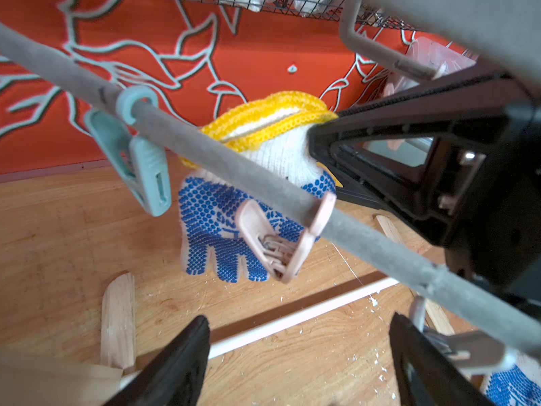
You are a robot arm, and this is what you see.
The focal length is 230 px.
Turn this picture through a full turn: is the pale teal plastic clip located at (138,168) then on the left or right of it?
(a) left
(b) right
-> a
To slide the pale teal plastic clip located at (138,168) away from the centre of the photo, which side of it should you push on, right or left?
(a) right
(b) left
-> a
